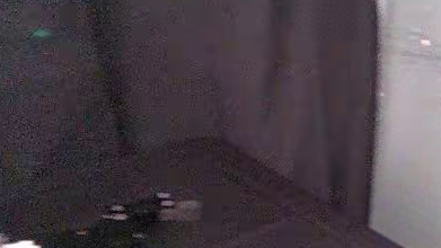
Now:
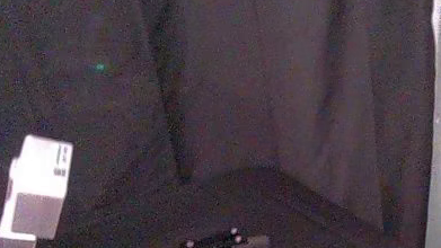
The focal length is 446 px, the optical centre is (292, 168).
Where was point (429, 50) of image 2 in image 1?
[374, 23]
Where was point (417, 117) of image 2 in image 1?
[363, 90]
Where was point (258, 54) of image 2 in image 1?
[204, 23]
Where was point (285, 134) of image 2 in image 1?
[233, 105]
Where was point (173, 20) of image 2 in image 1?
out of view
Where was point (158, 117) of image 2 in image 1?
[99, 85]
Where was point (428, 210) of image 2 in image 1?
[373, 182]
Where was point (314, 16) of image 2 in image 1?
out of view
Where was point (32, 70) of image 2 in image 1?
out of view
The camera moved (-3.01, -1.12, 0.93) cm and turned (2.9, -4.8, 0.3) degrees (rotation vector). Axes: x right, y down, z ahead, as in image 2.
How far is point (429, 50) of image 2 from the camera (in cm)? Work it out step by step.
Match in image 1: (374, 23)
Lens distortion: small
Without the rotation = (374, 23) rotated by (-2.9, 4.8, -0.3) degrees = (411, 45)
Parallax in x = 411 − 429 = -18 px
Pixels from centre = 411 − 292 = 119 px
Depth = (focal length × move right − pixels from centre × move ahead) ÷ parallax = (446 × (-3.01) − 119 × 0.93) ÷ (-18) = (-1342.46 − 110.67) ÷ (-18) = -1453.13 ÷ (-18) = 80.7 cm
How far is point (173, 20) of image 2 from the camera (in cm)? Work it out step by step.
Match in image 1: out of view, so can't triangulate
Depth ≈ 70.5 cm
